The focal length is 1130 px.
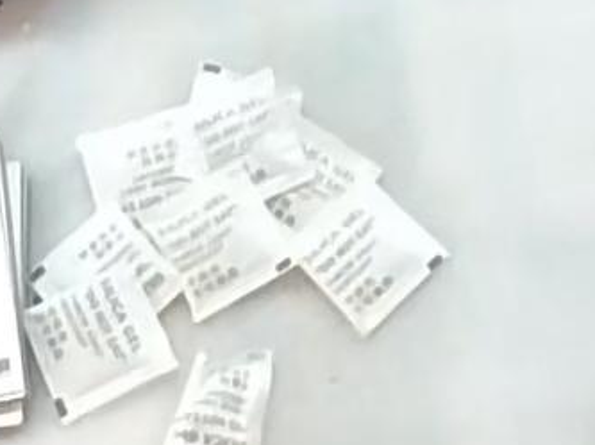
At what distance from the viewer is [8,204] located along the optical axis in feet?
1.285

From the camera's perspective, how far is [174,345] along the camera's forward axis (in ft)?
1.246

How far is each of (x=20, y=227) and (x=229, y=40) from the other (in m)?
0.100

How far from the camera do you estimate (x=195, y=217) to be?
0.387 m

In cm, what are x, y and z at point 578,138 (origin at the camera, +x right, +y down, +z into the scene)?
(10.0, -3.0, 39.7)

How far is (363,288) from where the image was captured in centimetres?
37.8

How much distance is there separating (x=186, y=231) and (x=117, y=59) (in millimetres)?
73

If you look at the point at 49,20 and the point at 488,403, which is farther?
the point at 49,20

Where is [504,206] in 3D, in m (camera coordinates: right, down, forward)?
(0.072, -0.006, 0.386)

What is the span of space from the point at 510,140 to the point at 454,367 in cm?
8.5

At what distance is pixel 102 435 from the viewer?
0.377m

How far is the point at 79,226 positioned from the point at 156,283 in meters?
0.035

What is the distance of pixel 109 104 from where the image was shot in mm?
408

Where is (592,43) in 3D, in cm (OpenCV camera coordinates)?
(10.9, -6.6, 41.0)

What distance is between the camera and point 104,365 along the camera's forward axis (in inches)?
14.87

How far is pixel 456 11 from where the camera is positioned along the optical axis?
1.365 ft

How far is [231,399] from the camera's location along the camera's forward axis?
14.47 inches

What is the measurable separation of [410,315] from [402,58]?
9.7cm

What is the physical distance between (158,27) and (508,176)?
0.453 feet

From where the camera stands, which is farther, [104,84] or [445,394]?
[104,84]
